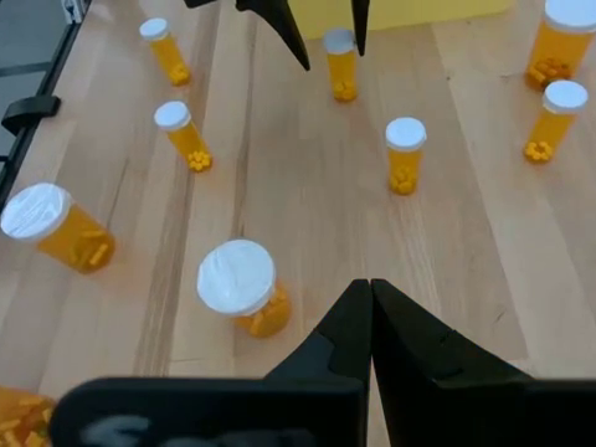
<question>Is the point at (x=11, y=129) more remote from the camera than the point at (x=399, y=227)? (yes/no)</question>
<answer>Yes</answer>
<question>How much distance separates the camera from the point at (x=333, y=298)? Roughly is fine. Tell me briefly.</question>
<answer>280 mm or so.</answer>
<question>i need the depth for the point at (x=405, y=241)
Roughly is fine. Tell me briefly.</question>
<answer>Roughly 290 mm from the viewpoint.</answer>
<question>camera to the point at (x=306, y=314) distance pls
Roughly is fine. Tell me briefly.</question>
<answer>Close to 278 mm.</answer>
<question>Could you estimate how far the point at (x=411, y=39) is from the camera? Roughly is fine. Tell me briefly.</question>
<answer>Roughly 400 mm from the viewpoint.</answer>
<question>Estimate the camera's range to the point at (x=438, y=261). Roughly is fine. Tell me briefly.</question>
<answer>About 277 mm.</answer>
